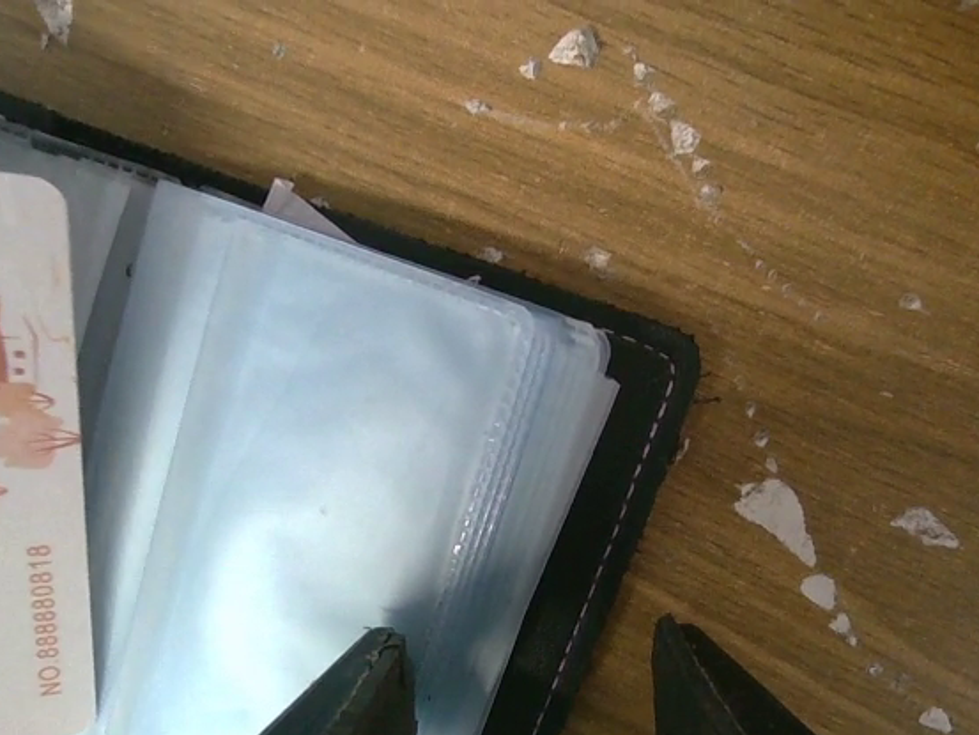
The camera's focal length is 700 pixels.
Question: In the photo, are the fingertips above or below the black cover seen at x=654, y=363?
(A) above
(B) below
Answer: B

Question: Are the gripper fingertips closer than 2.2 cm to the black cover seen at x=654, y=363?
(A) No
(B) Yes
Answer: A

